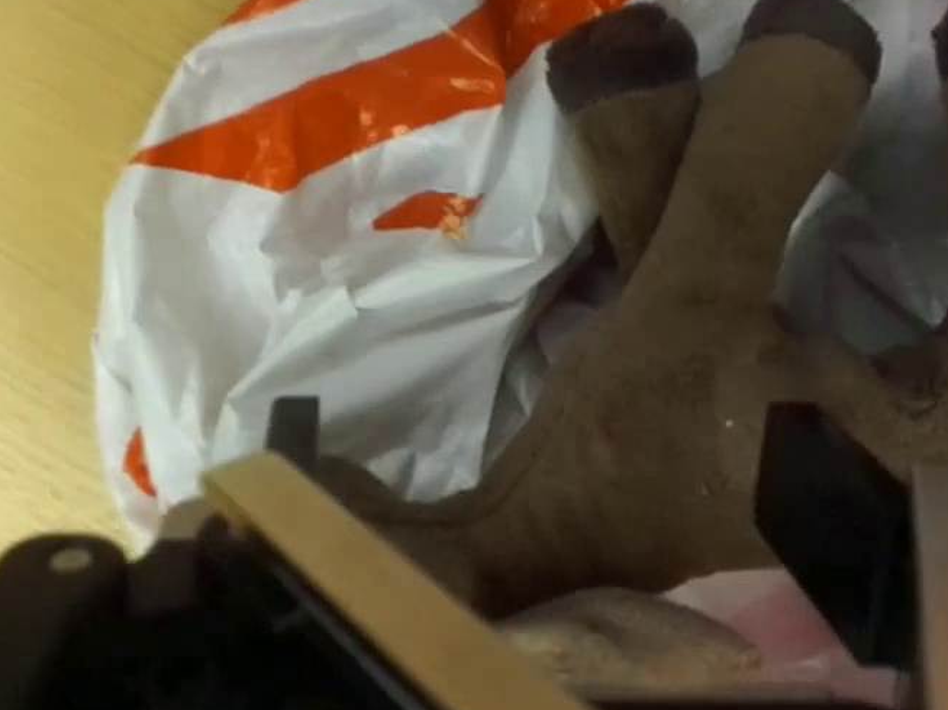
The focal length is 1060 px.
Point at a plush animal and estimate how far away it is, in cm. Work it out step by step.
Pixel: (610, 504)
Opposite edges: (712, 75), (754, 565)
Span in the image = sqrt((754 - 712)^2 + (565 - 75)^2) = 492 px
Actual span ≈ 9.8 cm
Distance from the camera = focal length * actual span / span in the image = 1060 * 9.8 / 492 = 21.1 cm
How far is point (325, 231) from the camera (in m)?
0.267
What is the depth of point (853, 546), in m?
0.138
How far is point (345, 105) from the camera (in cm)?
25.7
